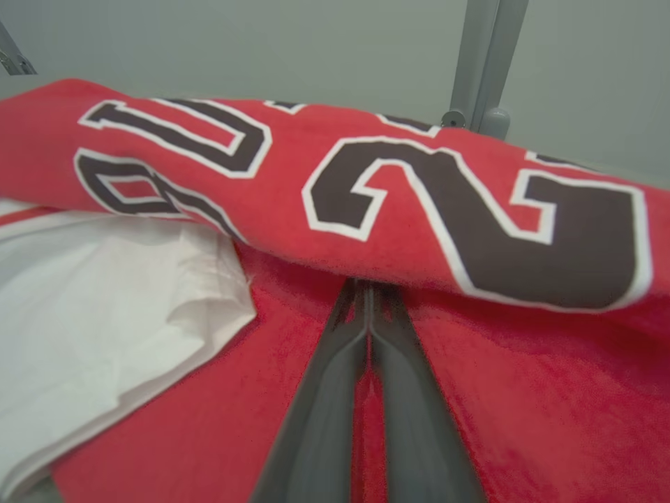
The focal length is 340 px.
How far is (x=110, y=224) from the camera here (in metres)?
0.137

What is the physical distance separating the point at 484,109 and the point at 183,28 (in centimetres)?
51.4

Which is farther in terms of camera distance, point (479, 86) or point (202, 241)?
point (479, 86)

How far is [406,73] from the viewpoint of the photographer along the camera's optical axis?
0.488 metres

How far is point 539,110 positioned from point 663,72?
0.453 ft

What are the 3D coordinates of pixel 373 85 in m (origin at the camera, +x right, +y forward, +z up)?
(0.059, 0.521, 0.254)

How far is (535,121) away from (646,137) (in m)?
0.141

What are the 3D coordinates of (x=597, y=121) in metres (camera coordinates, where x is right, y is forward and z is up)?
(0.354, 0.435, 0.175)

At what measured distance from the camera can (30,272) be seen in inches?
5.15

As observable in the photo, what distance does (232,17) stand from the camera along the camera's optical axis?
0.535m

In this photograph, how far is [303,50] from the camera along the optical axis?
1.734 feet

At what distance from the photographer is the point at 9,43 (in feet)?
2.579

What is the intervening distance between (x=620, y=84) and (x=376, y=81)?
320 mm

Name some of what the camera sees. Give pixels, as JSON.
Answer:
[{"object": "garment", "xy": [440, 210]}]

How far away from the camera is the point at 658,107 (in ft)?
1.282

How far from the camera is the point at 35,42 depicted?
0.753 m

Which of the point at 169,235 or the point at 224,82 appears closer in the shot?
the point at 169,235

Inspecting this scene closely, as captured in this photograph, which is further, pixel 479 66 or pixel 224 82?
pixel 224 82
